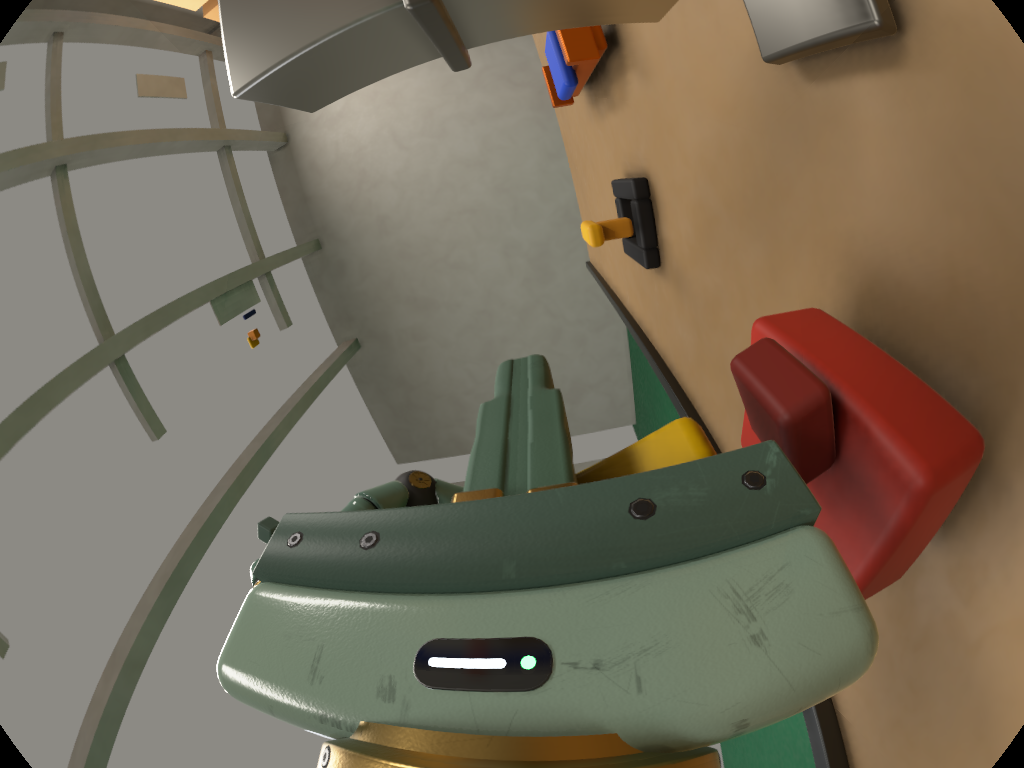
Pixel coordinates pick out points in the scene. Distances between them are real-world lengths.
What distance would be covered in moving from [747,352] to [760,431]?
0.084ft

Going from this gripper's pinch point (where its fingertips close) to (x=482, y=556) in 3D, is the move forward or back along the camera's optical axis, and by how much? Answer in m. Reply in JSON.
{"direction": "back", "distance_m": 0.097}

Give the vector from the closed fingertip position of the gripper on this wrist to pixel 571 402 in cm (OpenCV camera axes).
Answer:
(90.5, 28.6, 546.7)

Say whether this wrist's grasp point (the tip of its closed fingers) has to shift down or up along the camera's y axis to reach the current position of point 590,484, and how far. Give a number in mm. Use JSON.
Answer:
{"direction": "down", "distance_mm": 20}

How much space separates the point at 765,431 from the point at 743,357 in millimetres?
23

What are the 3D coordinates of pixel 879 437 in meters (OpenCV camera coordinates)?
(0.093, 0.013, 0.060)

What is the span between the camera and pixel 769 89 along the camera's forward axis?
4.39 inches

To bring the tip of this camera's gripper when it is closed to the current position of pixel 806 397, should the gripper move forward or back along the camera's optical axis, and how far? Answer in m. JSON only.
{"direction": "back", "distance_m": 0.082}

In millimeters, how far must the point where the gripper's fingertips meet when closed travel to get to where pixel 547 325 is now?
4945

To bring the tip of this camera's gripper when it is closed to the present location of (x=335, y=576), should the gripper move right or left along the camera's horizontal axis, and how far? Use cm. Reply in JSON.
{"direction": "left", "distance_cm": 3.9}

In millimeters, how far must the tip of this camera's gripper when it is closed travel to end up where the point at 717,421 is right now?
262

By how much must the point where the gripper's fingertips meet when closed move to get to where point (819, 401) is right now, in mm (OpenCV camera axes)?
(69, 7, -84)

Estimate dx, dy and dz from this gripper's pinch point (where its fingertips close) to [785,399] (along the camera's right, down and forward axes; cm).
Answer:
(6.2, 0.6, -7.8)

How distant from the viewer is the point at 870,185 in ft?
0.261

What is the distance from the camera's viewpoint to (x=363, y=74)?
89 mm

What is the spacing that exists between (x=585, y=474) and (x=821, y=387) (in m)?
0.074

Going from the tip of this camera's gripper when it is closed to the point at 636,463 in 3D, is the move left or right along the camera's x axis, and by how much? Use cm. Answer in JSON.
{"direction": "right", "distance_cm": 3.0}

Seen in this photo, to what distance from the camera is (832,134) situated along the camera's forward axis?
8.8 centimetres

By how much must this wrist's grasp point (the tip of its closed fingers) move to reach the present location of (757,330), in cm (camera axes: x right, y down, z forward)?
(8.9, -1.8, -3.1)

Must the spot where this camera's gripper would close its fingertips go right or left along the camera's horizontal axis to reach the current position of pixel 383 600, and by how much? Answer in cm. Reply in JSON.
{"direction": "left", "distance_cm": 2.7}
